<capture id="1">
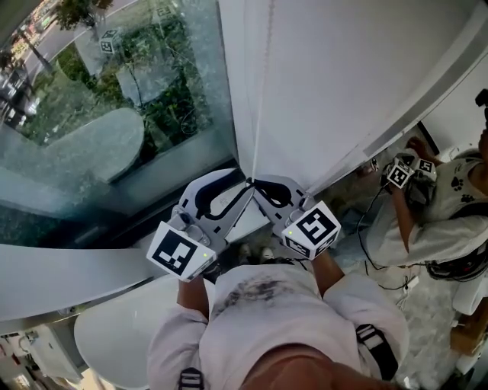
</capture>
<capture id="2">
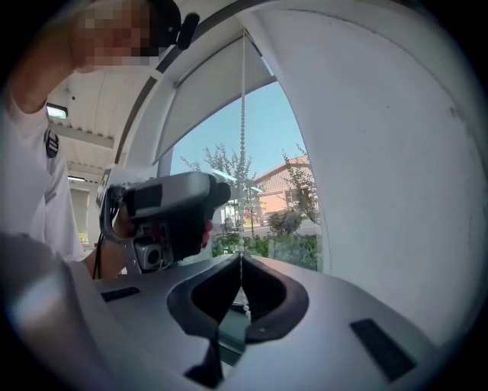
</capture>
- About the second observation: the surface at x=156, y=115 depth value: 631 mm
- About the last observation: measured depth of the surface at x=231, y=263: 70 mm
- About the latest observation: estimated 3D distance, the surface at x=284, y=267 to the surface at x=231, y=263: 34 mm
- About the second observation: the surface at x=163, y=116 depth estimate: 680 mm
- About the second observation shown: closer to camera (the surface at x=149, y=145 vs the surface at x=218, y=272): the surface at x=218, y=272
